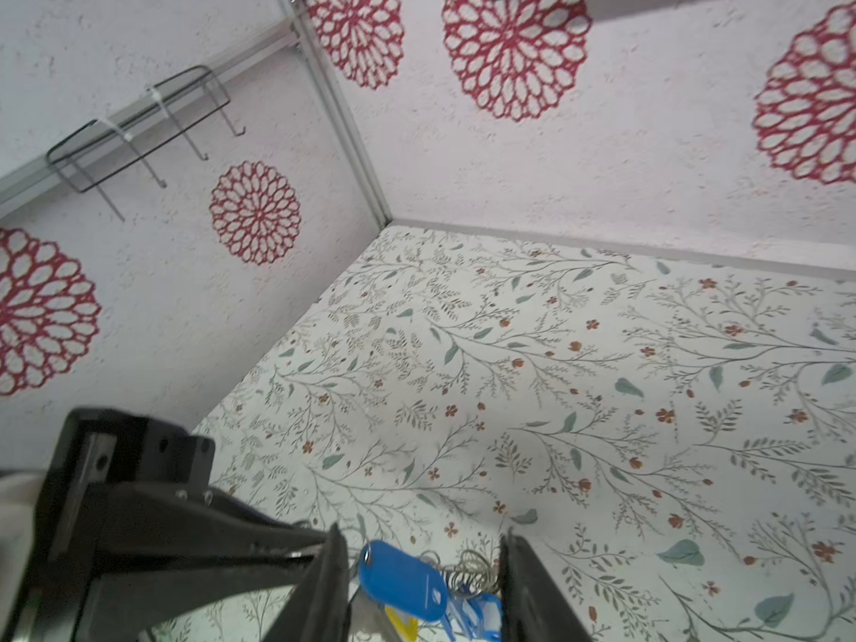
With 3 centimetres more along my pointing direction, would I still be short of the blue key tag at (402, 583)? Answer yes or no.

yes

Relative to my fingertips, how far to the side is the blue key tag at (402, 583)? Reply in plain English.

1 centimetre to the left, approximately.

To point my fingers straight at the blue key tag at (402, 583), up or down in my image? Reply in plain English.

Down, as the camera sees it.

